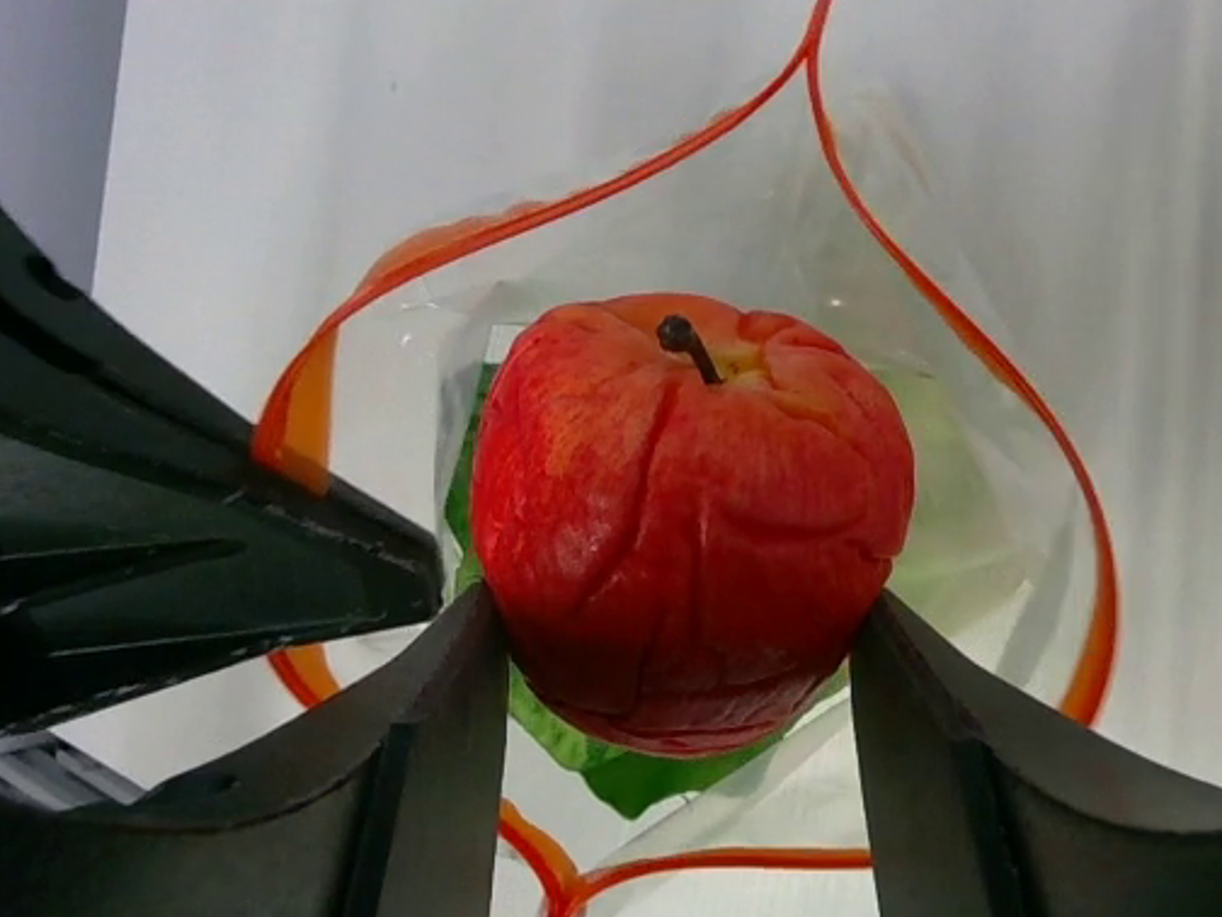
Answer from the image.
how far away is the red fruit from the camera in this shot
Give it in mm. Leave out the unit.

118

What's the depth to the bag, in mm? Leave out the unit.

369

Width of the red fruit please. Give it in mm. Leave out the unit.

59

